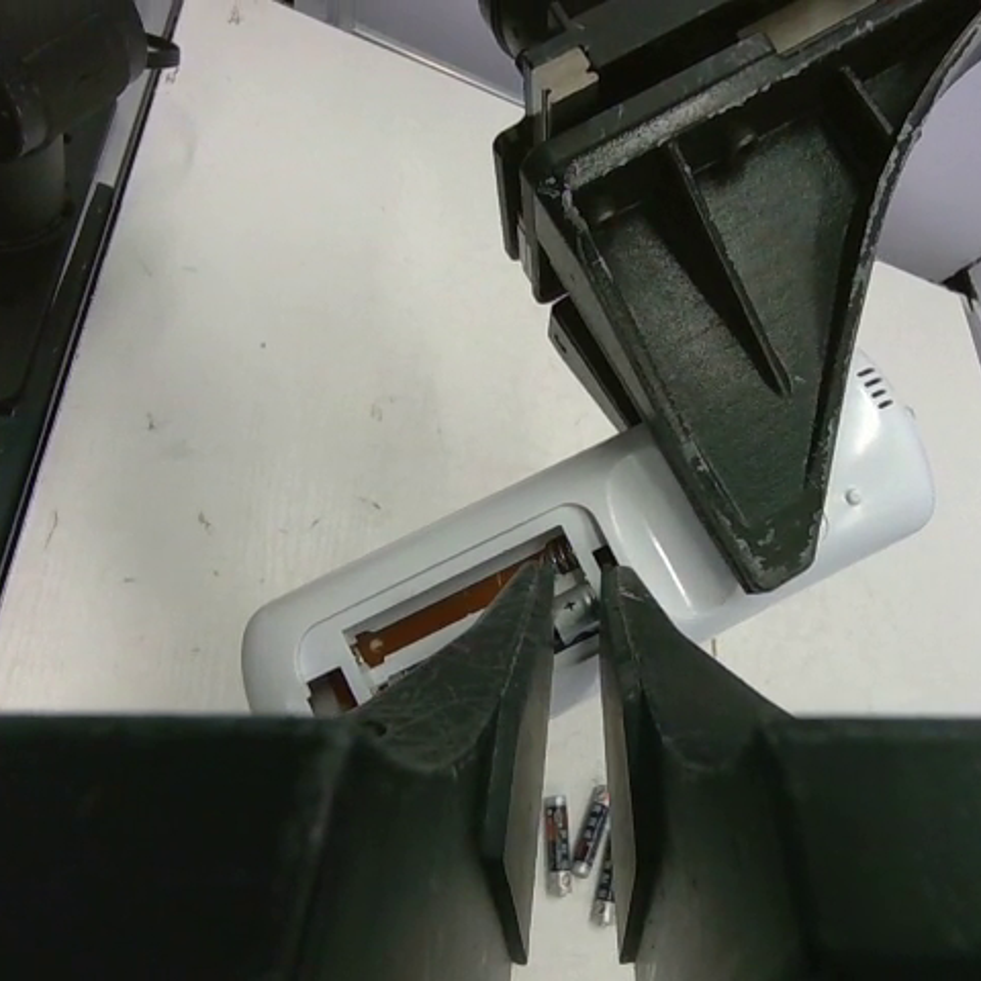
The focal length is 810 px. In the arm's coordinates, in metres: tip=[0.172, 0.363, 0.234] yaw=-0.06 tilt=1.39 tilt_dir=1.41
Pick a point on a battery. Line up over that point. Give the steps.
Battery: at (561, 812)
Going straight down, the gripper lands at: (574, 589)
Gap right in the image ≈ 0.117 m
Gap up in the image ≈ -0.009 m
Image right, in the arm's axes = (cos(yaw), sin(yaw)) = (cos(-0.06), sin(-0.06)) = (0.998, -0.060)
Image up, in the arm's axes = (-sin(yaw), cos(yaw)) = (0.060, 0.998)
Move = gap right × image right + gap up × image up = 0.117 × (0.998, -0.060) + (-0.009) × (0.060, 0.998) = (0.116, -0.016) m
Goal = tip + move = (0.172, 0.363) + (0.116, -0.016) = (0.288, 0.347) m
Length of the move = √(0.116² + (-0.016)²) = 0.117 m
Already lined up (within 0.02 m)? 0.117 ≥ 0.02, so no
